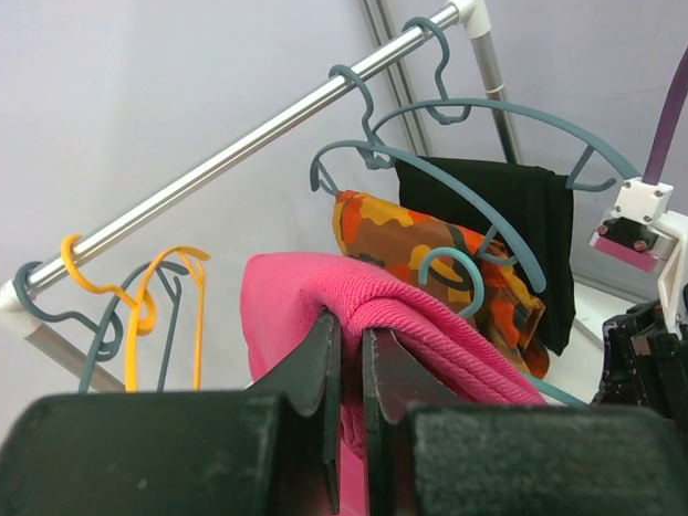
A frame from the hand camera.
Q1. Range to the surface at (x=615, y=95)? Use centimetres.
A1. Approx. 52.1 cm.

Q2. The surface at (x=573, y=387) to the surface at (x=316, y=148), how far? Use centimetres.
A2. Approx. 53.9 cm.

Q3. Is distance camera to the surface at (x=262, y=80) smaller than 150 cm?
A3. Yes.

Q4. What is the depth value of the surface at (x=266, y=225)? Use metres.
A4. Approx. 0.739 m.

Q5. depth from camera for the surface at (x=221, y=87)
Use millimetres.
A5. Approx. 621 mm.

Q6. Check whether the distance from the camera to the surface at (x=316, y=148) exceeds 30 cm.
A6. Yes.

